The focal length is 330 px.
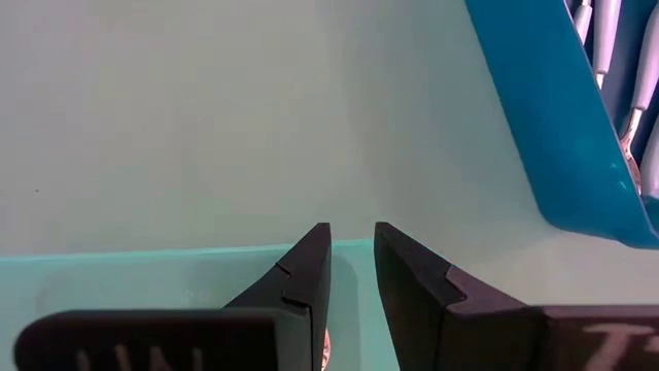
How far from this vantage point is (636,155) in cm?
21.6

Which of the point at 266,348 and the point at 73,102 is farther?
the point at 73,102

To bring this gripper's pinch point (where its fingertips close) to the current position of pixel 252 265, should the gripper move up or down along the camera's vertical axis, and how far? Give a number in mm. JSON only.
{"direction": "down", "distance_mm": 26}

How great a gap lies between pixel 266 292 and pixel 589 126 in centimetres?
16.6

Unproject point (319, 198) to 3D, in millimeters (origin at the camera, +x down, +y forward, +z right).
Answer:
(8, 193, -5)

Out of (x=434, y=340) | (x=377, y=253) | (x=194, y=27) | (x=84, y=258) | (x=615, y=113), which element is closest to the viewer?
(x=434, y=340)

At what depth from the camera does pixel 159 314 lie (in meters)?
0.04

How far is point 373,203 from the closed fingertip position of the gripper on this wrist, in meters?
0.09

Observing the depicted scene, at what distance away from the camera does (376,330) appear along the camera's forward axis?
7.31 inches

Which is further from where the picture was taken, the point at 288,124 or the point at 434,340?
the point at 288,124

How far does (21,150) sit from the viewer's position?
178 mm

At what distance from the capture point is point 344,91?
0.20 m

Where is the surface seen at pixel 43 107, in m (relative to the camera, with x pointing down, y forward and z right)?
(-0.042, 0.182, -0.156)

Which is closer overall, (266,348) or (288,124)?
(266,348)

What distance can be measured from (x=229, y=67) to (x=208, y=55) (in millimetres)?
14

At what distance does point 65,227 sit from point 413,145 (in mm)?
198

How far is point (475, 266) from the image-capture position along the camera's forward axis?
0.20m

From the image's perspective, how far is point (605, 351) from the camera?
0.119 feet

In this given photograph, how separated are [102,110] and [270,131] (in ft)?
0.31

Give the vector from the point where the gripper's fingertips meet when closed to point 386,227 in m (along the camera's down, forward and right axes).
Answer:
(-0.006, -0.008, 0.007)

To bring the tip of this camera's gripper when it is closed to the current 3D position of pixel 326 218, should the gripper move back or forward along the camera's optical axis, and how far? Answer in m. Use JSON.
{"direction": "forward", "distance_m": 0.083}

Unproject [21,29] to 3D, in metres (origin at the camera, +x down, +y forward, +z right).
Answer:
(-0.087, 0.187, -0.172)

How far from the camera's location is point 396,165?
201 millimetres

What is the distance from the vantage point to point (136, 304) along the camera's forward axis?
17.3 centimetres

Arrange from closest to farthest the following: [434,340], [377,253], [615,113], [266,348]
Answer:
[266,348]
[434,340]
[377,253]
[615,113]

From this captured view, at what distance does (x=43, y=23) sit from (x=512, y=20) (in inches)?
10.28

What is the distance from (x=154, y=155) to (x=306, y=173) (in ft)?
0.28
